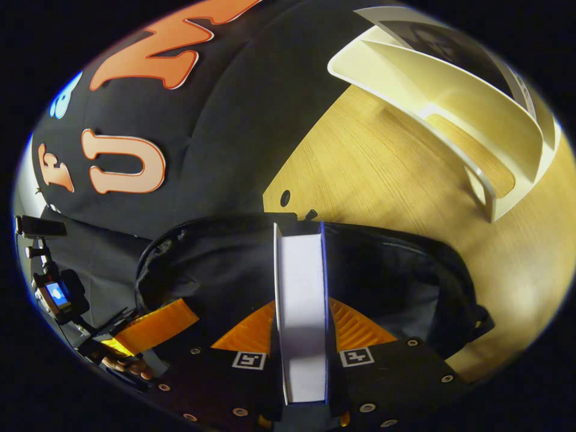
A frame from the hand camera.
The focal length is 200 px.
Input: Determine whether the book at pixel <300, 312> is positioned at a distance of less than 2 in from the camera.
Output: no
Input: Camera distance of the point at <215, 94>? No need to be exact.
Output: roughly 14 in
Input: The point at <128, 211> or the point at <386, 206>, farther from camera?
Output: the point at <128, 211>
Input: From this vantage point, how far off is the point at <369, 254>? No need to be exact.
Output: roughly 9 in
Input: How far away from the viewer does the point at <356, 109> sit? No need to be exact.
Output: roughly 15 in
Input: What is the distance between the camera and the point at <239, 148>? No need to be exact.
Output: roughly 21 in
